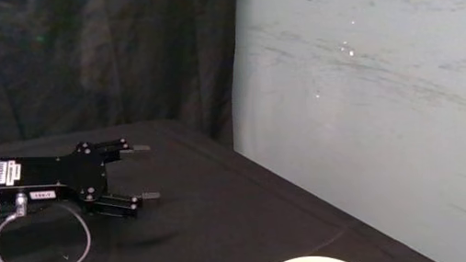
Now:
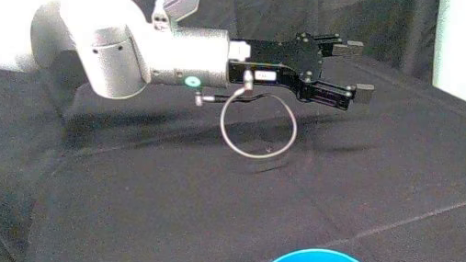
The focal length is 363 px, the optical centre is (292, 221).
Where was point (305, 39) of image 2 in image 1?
[87, 149]
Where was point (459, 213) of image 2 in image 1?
out of view
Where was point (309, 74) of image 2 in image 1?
[91, 191]
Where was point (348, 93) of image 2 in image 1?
[134, 205]
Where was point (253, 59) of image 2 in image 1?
[24, 181]
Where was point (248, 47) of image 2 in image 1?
[18, 166]
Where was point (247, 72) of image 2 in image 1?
[20, 194]
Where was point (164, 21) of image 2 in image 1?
out of view
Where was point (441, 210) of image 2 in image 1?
out of view
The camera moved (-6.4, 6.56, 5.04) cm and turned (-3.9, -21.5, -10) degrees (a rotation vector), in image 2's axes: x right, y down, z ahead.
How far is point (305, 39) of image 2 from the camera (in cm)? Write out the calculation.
Same point in image 1: (87, 149)
Lens distortion: small
Corrected for the turn = (87, 149) rotated by (3.9, 21.5, 10) degrees = (254, 113)
Shift in y = 113 - 39 = 74 px
Pixels from centre = 113 - 221 = -108 px
Depth = (focal length * move down - pixels from centre * move ahead) / shift = (363 * 6.56 - (-108) * 5.04) / 74 = (2381.28 - (-544.32)) / 74 = 2925.6 / 74 = 39.5 cm
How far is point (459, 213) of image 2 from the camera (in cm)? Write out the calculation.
Same point in image 1: out of view, so can't triangulate
Estimated depth ≈ 34.3 cm
